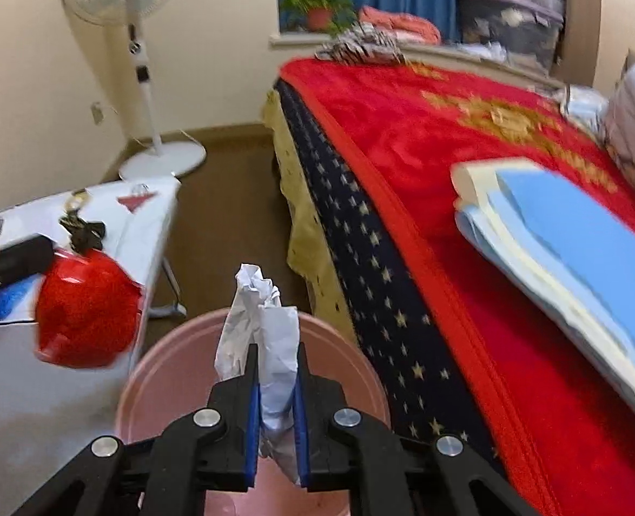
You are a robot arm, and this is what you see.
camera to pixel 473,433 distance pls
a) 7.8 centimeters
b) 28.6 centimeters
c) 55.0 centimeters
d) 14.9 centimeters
d) 14.9 centimeters
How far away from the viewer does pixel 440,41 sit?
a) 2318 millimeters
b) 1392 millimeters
b) 1392 millimeters
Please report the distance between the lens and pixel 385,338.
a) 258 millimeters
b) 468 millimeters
a) 258 millimeters
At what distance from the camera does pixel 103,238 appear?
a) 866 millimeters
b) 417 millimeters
b) 417 millimeters
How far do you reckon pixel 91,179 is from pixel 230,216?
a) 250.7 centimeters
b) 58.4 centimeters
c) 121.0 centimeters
b) 58.4 centimeters
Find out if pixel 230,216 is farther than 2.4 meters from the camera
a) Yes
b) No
b) No
